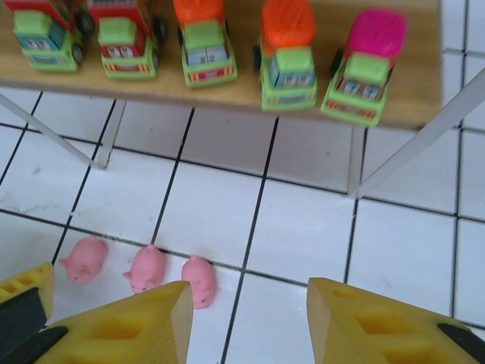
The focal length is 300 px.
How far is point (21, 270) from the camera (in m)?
0.32
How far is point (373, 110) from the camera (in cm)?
14.7
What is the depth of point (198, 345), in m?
0.28
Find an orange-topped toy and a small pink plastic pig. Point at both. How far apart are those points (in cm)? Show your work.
Orange-topped toy: pixel (283, 56), depth ≈ 14.3 cm
Small pink plastic pig: pixel (83, 263), depth ≈ 29.0 cm
Gap in the image plane ≈ 22.2 cm
Depth gap = 29.0 − 14.3 = 14.7 cm
Total distance = √(gap in the image plane² + depth gap²) = √(22.2² + 14.7²) = 26.6 cm
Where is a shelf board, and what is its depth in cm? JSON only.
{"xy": [414, 85], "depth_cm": 16.2}
